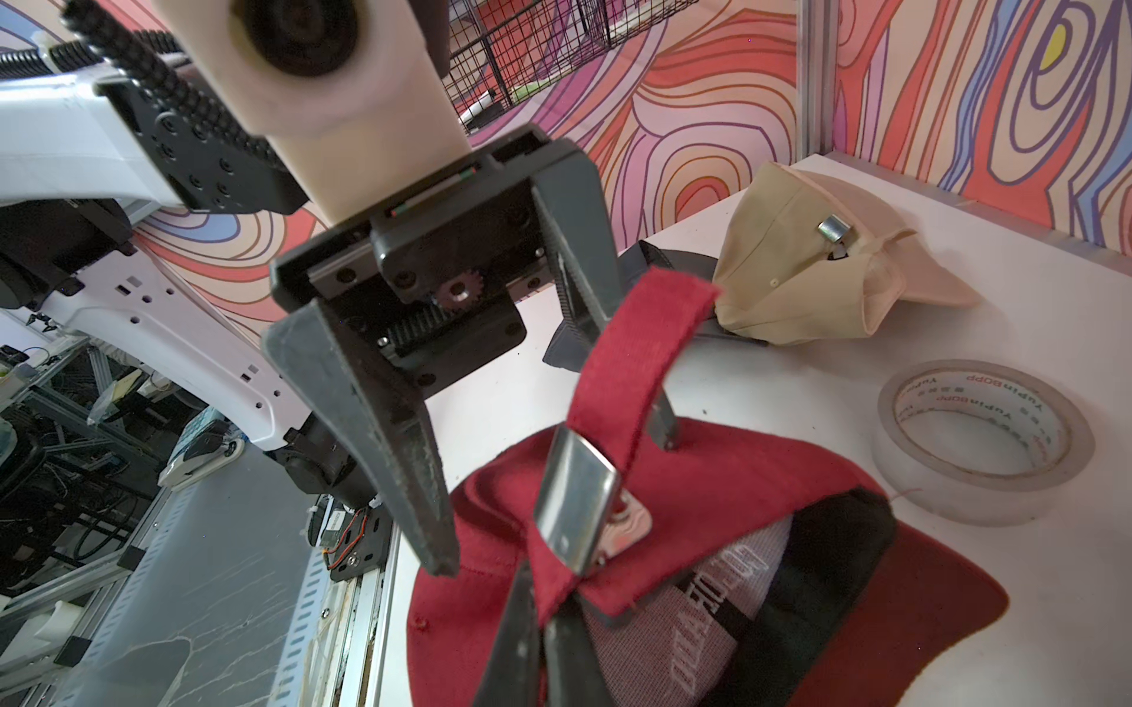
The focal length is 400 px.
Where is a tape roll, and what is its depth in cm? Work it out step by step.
Pixel: (980, 438)
Endpoints: (963, 522), (1000, 366)
Span in pixels = √((1000 - 963)² + (522 - 366)²) = 160 px
Actual span ≈ 10.7 cm
Distance = focal length × actual span / span in pixels = 400 × 10.7 / 160 = 26.8 cm
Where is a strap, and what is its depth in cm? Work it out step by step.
Pixel: (650, 330)
Endpoints: (593, 445), (680, 273)
Span in pixels = √((680 - 593)² + (445 - 273)²) = 193 px
Actual span ≈ 3.7 cm
Distance = focal length × actual span / span in pixels = 400 × 3.7 / 193 = 7.7 cm
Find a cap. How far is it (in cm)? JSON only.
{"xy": [851, 276], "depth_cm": 31.3}
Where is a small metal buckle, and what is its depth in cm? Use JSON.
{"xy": [591, 482], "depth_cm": 8.1}
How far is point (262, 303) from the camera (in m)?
0.674
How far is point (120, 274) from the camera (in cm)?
31.0
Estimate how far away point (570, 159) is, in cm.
13.0
